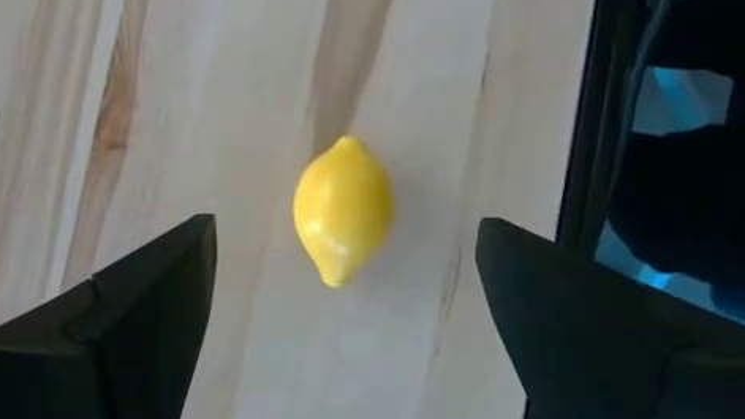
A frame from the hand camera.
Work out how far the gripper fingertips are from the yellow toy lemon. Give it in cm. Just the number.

10.0

